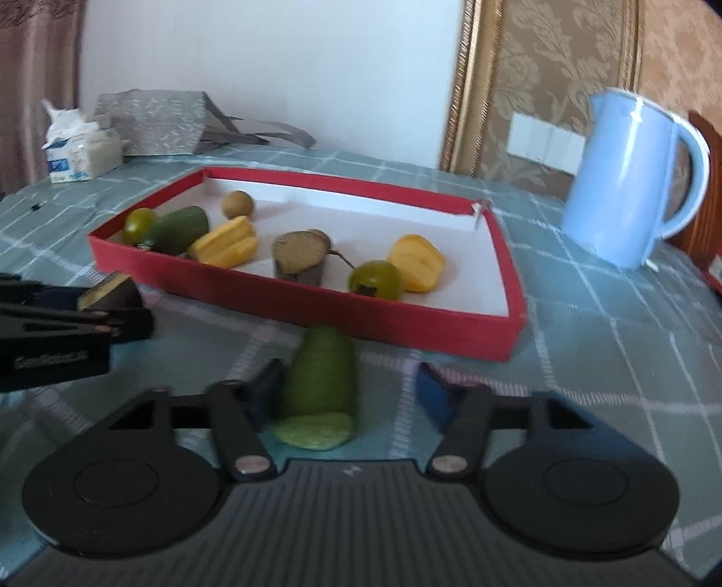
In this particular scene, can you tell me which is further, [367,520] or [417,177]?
[417,177]

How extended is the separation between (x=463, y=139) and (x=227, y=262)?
0.554 meters

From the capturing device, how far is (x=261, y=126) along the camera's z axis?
0.597 m

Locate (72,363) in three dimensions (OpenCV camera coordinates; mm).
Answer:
(-107, 30, 95)

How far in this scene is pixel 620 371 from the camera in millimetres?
186

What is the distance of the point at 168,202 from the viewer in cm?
30.2

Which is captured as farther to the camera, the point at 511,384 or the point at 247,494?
the point at 511,384

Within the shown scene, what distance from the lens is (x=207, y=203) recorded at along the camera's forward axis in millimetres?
338

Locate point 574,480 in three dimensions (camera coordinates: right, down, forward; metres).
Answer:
(0.041, 0.036, 0.044)

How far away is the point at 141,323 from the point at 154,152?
1.565 feet

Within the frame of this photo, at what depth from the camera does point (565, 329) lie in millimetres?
224

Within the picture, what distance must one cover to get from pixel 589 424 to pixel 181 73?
40.84 inches

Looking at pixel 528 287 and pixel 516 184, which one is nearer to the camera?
pixel 528 287

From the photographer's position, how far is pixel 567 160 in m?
0.565

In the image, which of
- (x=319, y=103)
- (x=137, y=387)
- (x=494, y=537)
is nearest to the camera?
(x=494, y=537)

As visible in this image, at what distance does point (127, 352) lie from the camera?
164 millimetres

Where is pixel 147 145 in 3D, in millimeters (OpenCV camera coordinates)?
(-370, -256, 493)

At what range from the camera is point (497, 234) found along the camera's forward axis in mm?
266

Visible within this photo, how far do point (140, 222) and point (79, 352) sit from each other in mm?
170

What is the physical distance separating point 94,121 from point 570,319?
0.734 metres

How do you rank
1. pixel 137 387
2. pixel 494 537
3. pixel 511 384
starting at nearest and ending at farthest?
pixel 494 537
pixel 137 387
pixel 511 384

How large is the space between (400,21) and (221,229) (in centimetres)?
66.6

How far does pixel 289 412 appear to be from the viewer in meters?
0.117
